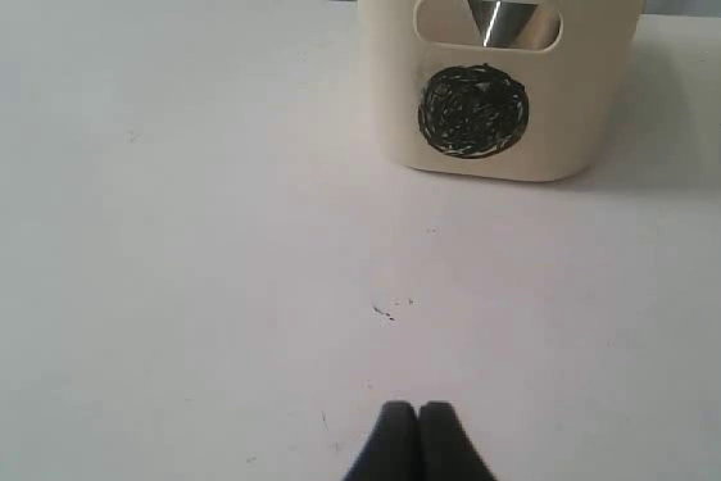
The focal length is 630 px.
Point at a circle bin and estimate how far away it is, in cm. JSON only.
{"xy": [494, 90], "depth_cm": 36.8}
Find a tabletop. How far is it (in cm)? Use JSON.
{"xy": [180, 258], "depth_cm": 36.5}
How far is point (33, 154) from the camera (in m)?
0.445
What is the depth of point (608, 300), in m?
0.343
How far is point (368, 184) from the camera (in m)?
0.424
